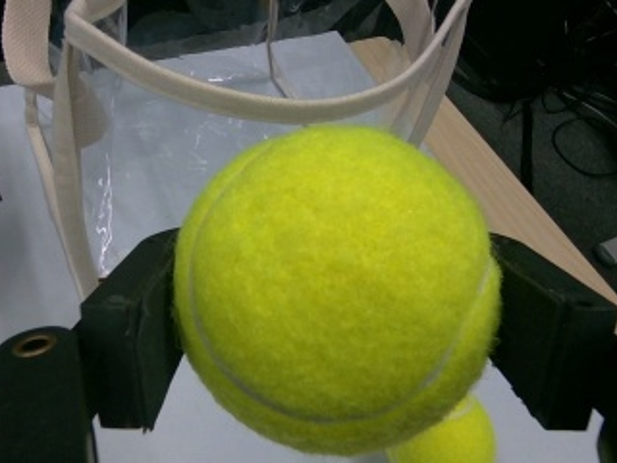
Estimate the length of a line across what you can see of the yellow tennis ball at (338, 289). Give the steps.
Real size ≈ 6.1 cm
Edge pixels: (182, 339), (490, 242)
Size in the image = √((490 - 182)² + (339 - 242)²) = 323 px
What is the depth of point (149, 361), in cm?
7.2
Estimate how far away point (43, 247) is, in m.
0.317
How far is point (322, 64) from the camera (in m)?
0.480
